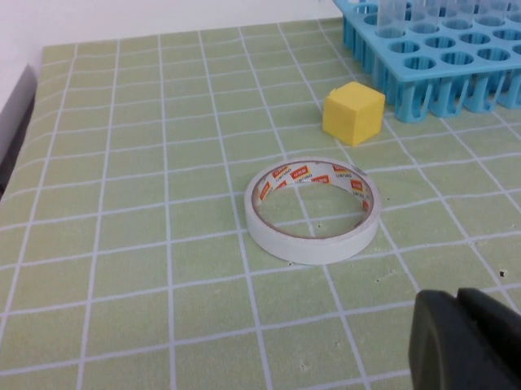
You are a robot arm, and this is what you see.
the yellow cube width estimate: 2.0 inches
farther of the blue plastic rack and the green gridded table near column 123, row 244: the blue plastic rack
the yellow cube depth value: 15.5 inches
